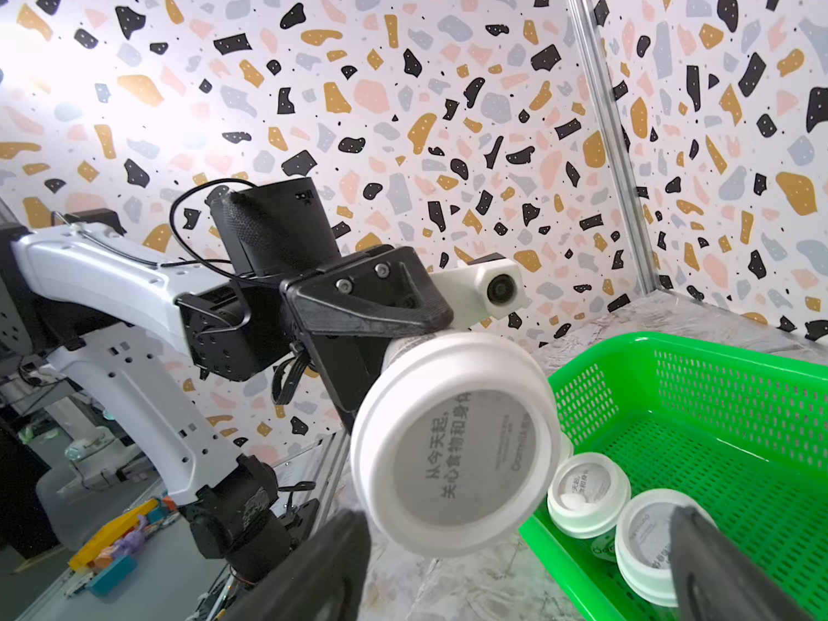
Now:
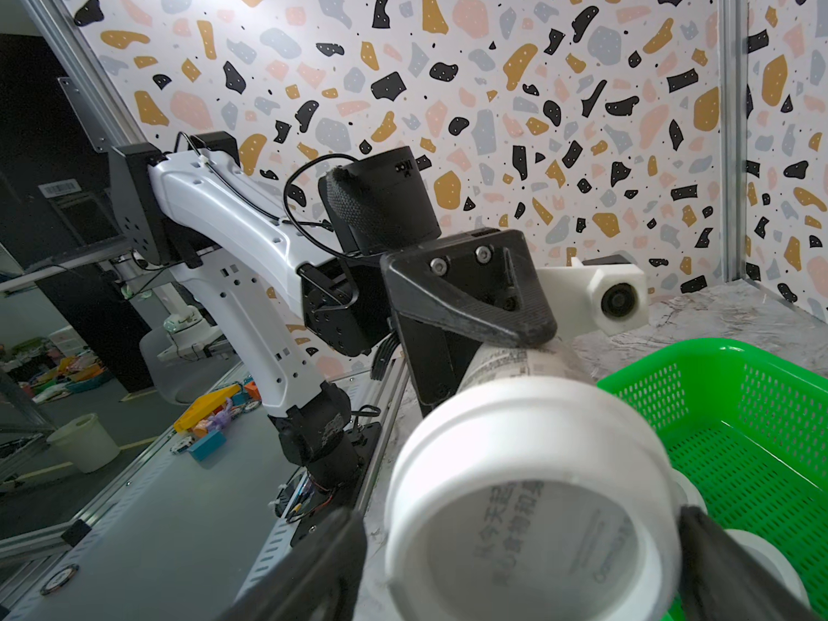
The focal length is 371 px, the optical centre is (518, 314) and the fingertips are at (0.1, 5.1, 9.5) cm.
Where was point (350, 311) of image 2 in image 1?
[240, 332]
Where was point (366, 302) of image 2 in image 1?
[266, 327]
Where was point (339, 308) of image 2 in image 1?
[227, 329]
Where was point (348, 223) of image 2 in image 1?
[242, 243]
